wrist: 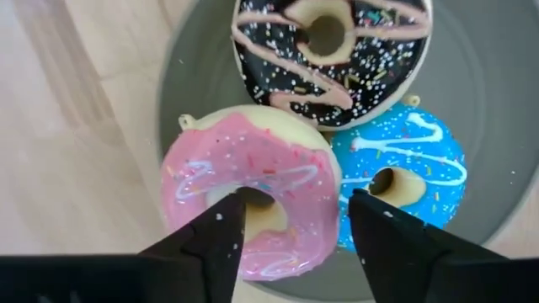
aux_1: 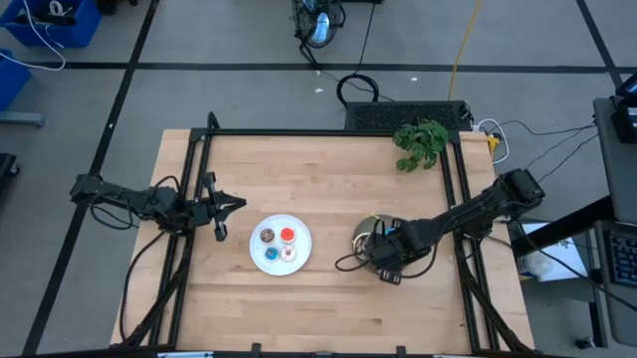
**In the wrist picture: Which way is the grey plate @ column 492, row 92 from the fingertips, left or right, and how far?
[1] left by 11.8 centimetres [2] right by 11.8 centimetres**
2

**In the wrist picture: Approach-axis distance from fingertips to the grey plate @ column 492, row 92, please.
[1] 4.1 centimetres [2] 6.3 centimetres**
2

